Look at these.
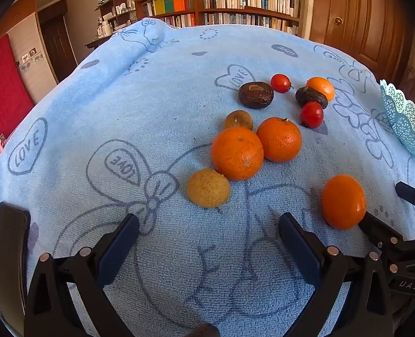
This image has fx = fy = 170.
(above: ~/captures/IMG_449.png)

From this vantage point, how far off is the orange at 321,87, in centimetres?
16.8 centimeters.
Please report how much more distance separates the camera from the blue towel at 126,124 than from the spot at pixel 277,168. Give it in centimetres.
3.5 centimeters.
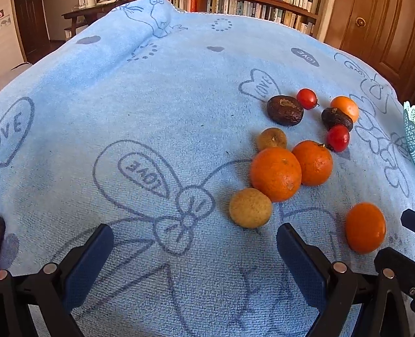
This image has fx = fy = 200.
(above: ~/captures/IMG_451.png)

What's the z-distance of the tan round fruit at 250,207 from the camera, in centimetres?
11.5 centimeters.
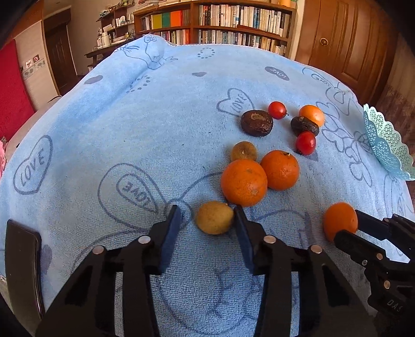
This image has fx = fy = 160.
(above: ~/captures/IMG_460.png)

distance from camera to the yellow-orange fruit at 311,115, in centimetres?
18.6 centimeters.
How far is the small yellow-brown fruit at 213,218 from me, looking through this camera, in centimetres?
10.5 centimeters.
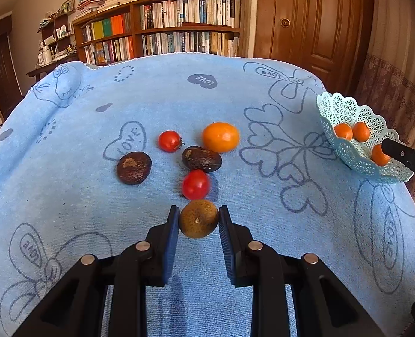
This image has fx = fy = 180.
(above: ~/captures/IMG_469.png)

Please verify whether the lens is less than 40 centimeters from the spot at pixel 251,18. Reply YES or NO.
NO.
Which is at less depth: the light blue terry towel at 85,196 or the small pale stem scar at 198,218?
The small pale stem scar.
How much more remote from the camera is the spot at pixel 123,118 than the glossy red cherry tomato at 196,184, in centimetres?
9.3 centimeters.
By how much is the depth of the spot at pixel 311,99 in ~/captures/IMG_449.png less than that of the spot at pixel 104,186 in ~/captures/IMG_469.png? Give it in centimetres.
2.5 centimeters.
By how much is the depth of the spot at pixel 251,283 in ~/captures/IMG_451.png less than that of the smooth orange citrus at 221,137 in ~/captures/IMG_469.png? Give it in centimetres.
10.4 centimeters.
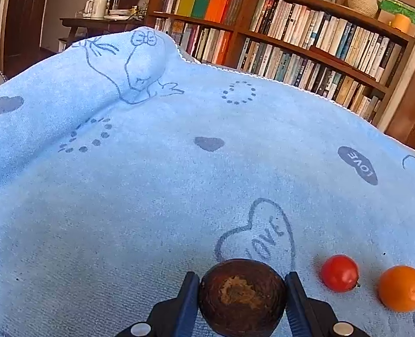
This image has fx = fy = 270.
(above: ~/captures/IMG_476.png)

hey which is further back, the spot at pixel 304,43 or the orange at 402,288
The spot at pixel 304,43.
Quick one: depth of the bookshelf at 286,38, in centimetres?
116.3 centimeters.
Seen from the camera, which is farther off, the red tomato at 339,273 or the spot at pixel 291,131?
The spot at pixel 291,131.
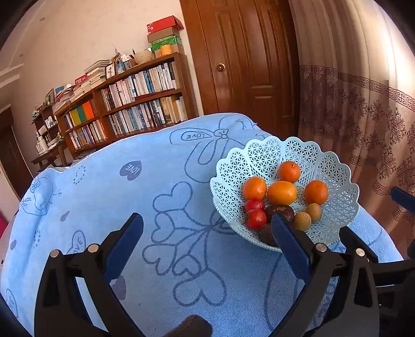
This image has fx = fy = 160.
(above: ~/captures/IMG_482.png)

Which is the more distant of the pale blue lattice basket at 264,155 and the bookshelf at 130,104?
The bookshelf.
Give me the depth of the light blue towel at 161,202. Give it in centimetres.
26.0 centimeters.
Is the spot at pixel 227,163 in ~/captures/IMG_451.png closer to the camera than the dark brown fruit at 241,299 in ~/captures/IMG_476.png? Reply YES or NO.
NO.
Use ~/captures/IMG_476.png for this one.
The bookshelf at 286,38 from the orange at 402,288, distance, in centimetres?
128.5 centimeters.
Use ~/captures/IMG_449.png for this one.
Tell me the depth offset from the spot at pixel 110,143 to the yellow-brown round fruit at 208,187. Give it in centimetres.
-5.0 centimeters.
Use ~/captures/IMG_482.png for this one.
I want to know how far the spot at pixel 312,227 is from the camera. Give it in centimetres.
16.9 centimeters.
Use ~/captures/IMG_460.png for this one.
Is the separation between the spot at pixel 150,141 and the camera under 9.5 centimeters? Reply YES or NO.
NO.
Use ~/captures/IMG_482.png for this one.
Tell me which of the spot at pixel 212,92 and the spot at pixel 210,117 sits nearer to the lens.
The spot at pixel 210,117.
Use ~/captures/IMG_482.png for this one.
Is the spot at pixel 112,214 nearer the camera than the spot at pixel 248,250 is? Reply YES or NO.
NO.
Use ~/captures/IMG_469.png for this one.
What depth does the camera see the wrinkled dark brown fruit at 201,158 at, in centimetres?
17.9 centimeters.
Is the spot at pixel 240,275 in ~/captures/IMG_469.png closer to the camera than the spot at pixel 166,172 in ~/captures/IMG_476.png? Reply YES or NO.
YES.
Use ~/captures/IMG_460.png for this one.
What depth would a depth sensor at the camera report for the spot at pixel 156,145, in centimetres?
16.6 centimeters.
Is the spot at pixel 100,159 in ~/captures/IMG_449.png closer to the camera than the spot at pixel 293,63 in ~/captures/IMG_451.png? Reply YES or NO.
YES.
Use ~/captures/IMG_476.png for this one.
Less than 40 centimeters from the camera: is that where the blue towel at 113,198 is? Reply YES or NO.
YES.
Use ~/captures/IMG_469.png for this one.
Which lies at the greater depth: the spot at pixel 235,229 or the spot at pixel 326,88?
The spot at pixel 326,88.
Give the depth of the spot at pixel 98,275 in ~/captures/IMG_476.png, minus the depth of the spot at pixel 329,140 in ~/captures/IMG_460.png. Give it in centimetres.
-5.8 centimeters.
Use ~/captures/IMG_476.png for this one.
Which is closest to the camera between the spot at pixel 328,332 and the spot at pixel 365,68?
The spot at pixel 328,332.
